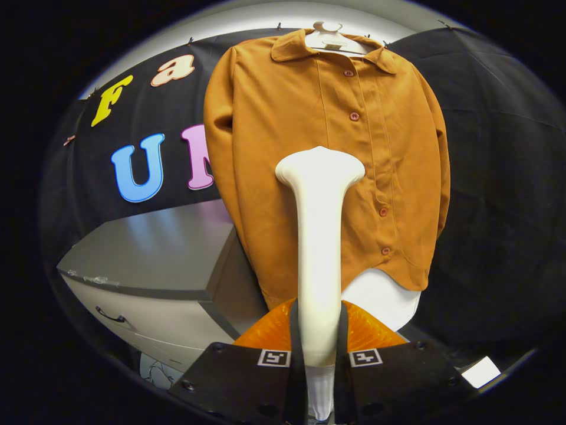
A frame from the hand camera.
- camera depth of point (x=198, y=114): 67.4 centimetres
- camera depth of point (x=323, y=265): 12.1 centimetres
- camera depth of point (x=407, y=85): 23.3 centimetres
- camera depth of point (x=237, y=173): 26.2 centimetres
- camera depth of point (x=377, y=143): 26.4 centimetres
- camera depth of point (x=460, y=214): 48.6 centimetres
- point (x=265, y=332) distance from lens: 8.8 centimetres
